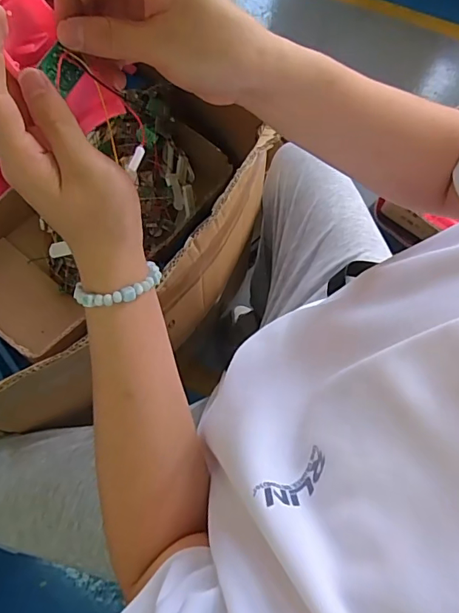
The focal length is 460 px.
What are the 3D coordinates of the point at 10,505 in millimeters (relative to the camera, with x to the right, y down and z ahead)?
(-247, 219, 530)

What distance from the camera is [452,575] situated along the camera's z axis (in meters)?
0.14

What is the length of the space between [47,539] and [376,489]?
0.47 m

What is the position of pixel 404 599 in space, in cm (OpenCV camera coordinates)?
(4.9, 8.2, 14.7)

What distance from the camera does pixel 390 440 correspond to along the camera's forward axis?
19.2 centimetres

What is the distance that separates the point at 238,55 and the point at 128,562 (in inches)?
12.49

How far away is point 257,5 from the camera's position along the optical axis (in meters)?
1.59

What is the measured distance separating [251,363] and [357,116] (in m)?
0.20

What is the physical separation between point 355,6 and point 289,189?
1353 mm

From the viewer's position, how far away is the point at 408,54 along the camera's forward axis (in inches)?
60.63

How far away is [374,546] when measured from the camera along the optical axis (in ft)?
0.55

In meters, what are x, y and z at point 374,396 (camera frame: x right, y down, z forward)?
(0.064, 0.038, 0.215)

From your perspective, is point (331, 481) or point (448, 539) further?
point (331, 481)

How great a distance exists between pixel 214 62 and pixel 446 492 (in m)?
0.22

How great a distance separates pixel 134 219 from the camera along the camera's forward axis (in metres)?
0.28

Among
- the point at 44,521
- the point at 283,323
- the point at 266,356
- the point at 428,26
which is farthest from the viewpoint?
the point at 428,26

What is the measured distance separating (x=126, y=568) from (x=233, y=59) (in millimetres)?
320

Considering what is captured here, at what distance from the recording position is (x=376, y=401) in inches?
8.34

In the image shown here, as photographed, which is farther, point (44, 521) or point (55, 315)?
point (55, 315)

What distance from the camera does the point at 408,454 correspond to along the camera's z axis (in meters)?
0.18

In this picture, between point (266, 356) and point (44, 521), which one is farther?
point (44, 521)

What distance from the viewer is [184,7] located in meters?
0.23

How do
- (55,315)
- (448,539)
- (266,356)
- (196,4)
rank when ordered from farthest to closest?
(55,315), (266,356), (196,4), (448,539)
